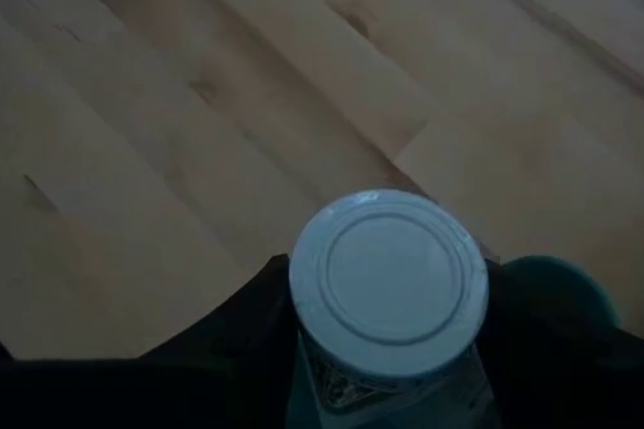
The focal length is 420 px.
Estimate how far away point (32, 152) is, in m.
0.218
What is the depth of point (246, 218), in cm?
21.5
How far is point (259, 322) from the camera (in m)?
0.071
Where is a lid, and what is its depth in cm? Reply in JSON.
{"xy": [391, 281], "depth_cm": 9.3}
